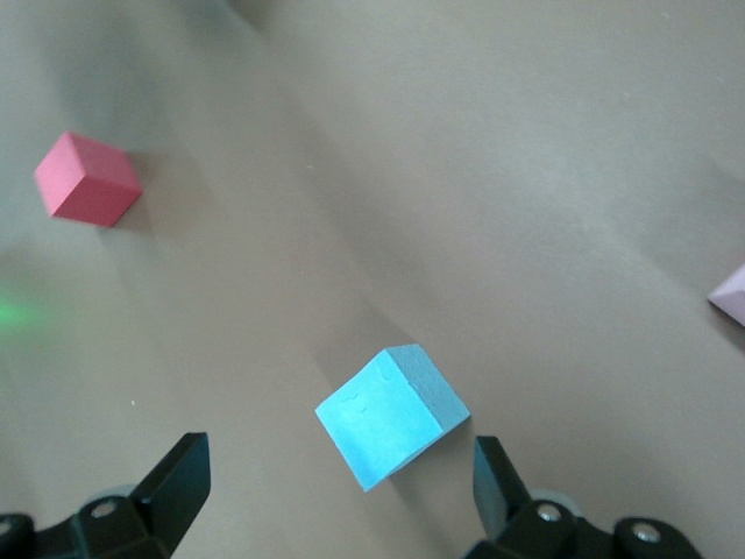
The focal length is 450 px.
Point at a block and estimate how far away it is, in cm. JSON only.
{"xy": [397, 407], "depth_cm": 25.4}
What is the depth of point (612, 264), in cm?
26.8
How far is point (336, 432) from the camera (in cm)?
26.9
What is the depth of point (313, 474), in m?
0.343
